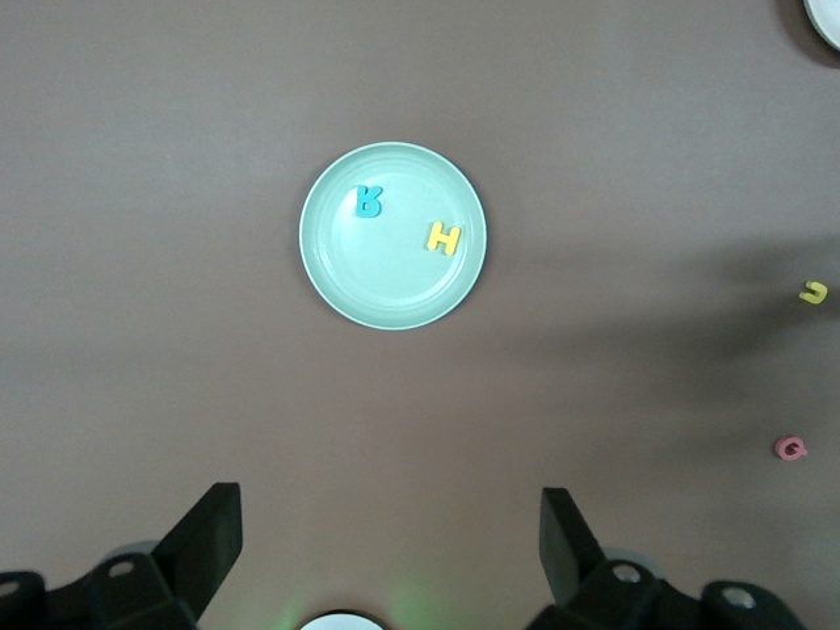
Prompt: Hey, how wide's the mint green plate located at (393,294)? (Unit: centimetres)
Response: About 20.1 centimetres.

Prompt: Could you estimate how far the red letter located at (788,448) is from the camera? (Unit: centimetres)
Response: That's 65.4 centimetres.

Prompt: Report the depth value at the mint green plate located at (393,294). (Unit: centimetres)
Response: 57.9 centimetres, roughly.

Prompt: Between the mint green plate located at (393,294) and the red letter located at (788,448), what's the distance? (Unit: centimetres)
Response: 54.9 centimetres or so.

